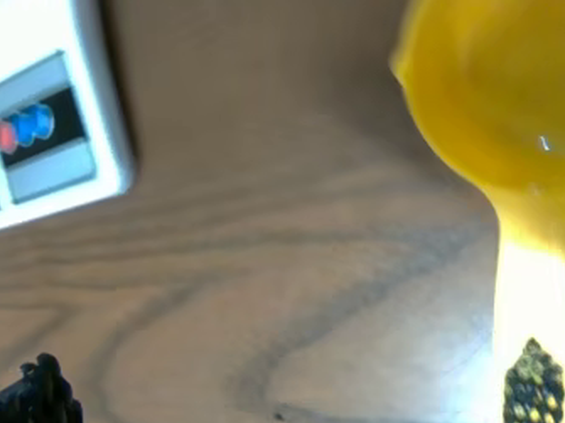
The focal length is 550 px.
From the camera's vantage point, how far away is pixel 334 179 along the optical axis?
186 millimetres

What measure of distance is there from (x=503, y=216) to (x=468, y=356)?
5.2 centimetres

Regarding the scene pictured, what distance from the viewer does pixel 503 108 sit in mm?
146

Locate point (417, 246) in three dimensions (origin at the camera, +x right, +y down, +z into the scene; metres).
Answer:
(0.043, 0.011, 0.171)

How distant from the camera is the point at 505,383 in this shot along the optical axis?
14.6 cm

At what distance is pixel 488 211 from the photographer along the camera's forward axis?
15.8 centimetres

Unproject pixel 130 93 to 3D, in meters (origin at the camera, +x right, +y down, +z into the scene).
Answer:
(-0.064, -0.050, 0.238)

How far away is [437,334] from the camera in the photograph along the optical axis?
0.557ft

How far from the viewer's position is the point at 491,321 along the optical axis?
160 millimetres

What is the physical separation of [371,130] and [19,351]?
23.1 cm

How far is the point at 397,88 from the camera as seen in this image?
0.17 meters

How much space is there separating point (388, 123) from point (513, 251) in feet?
0.19

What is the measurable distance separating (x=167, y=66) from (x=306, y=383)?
0.14 metres

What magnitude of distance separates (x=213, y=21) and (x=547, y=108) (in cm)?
12.8

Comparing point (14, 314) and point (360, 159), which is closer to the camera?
point (360, 159)

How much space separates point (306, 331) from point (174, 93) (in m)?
0.11

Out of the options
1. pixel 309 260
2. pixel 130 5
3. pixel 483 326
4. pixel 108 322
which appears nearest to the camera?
pixel 483 326

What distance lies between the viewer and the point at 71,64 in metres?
0.23

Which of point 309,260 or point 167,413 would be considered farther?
point 167,413

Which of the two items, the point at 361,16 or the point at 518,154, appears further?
the point at 361,16

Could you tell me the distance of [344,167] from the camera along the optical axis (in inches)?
7.21

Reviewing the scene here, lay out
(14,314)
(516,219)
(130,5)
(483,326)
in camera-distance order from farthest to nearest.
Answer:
(14,314) > (130,5) > (483,326) > (516,219)

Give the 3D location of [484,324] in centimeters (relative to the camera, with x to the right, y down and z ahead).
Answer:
(6.1, 3.4, 16.1)
